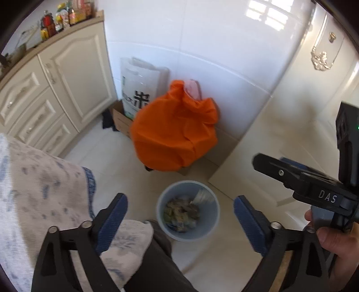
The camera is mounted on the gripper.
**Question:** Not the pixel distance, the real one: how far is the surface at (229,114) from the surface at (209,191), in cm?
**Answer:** Approx. 32.9 cm

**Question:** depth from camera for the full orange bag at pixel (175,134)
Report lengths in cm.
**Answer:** Approx. 55.2 cm

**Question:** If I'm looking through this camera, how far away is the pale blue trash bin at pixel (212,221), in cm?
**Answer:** Approx. 53.2 cm

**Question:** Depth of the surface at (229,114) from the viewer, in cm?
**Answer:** Approx. 54.7 cm

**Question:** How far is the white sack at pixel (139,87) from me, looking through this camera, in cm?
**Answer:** Approx. 55.9 cm

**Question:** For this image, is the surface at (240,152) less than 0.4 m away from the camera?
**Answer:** No

